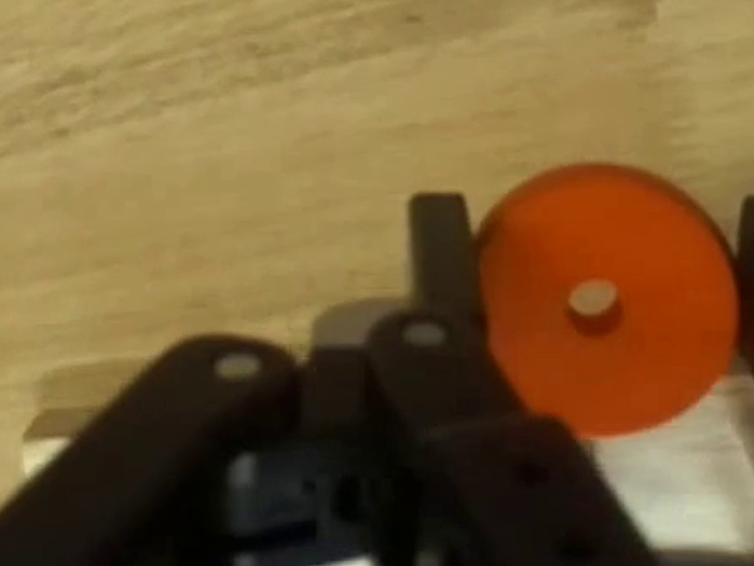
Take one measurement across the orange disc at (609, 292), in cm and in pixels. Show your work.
Physical size ≈ 3.6 cm
Edge pixels: (590, 164), (630, 432)
Size in pixels = √((630 - 590)² + (432 - 164)²) = 271 px
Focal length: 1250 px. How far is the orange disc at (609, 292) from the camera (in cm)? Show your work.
Distance = focal length × physical size / size in pixels = 1250 × 3.6 / 271 = 16.6 cm
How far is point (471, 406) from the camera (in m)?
0.11
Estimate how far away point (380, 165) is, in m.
0.24
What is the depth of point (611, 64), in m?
0.23
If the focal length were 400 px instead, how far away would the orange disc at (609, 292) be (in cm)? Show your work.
Distance = focal length × physical size / size in pixels = 400 × 3.6 / 271 = 5.3 cm
